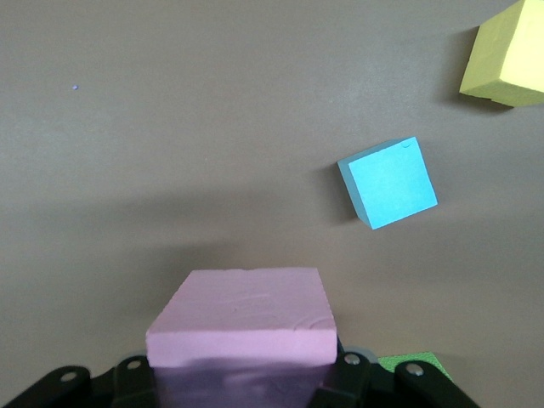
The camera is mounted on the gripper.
Q1. How far off is the surface at x=128, y=314 from whoever took this picture?
A1. 35.8 cm

Q2. ok so the loose blue block at x=388, y=182 and the surface at x=366, y=333, which one is further away from the camera in this shot
A2. the surface at x=366, y=333

Q3. Please report the distance between the lens and the yellow block at x=506, y=54.
A3. 25.5 cm

Q4. Estimate depth: the surface at x=426, y=221.
A4. 33.6 cm

Q5. The surface at x=420, y=265 closer than 17 cm to the lens? Yes or no?
A5. no

